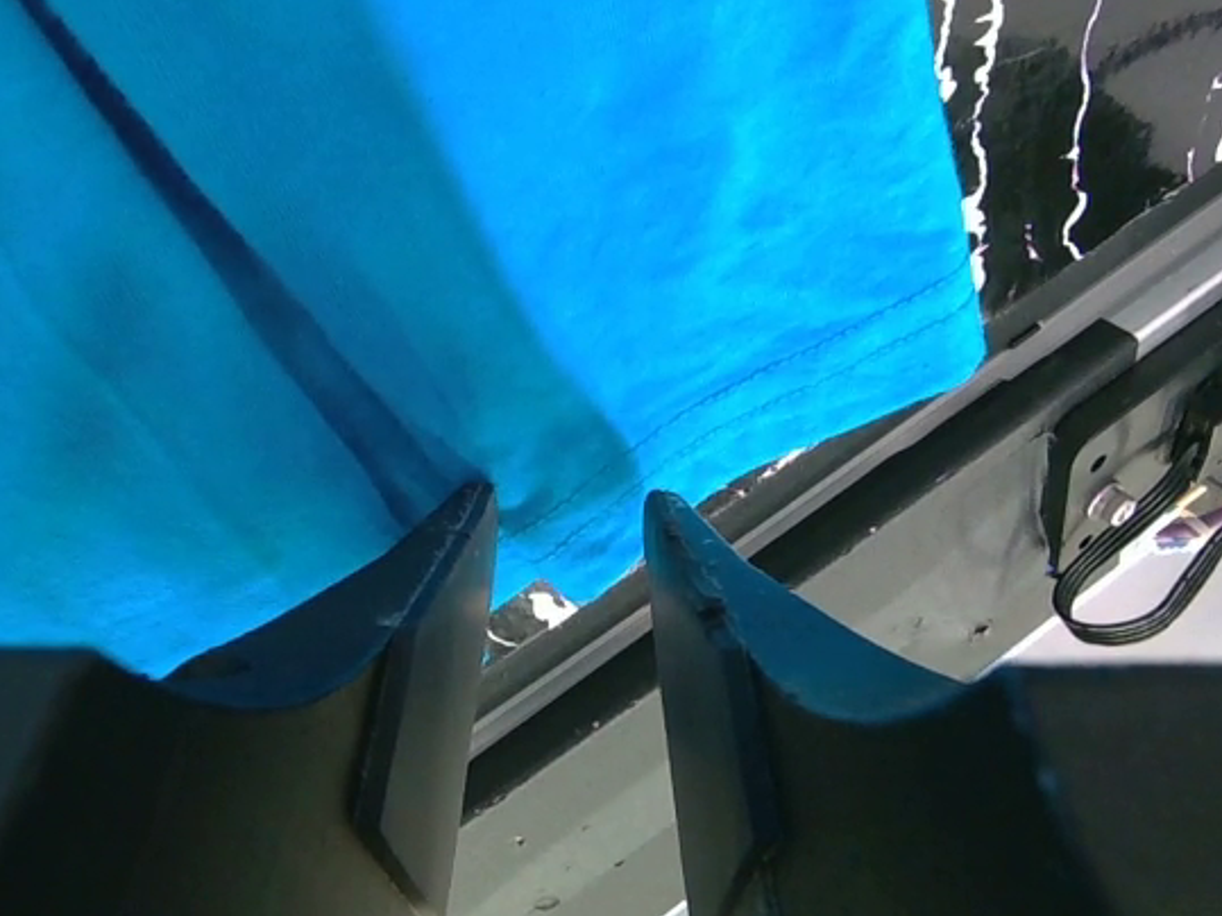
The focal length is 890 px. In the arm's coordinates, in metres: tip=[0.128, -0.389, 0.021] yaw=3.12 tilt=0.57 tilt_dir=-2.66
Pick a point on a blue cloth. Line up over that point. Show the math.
Blue cloth: pixel (574, 137)
Where the gripper would land: (553, 502)
Gap right in the picture ≈ 0.005 m
Gap up in the picture ≈ 0.062 m
Picture right, in the arm's axes = (cos(yaw), sin(yaw)) = (cos(3.12), sin(3.12)) = (-1.000, 0.022)
Picture up, in the arm's axes = (-sin(yaw), cos(yaw)) = (-0.022, -1.000)
Move = gap right · picture right + gap up · picture up = 0.005 · (-1.000, 0.022) + 0.062 · (-0.022, -1.000) = (-0.006, -0.062) m
Goal = tip + move = (0.128, -0.389) + (-0.006, -0.062) = (0.122, -0.451) m
Distance to move = √((-0.006)² + (-0.062)²) = 0.062 m
Lined up already (within 0.02 m)? 0.062 ≥ 0.02, so no
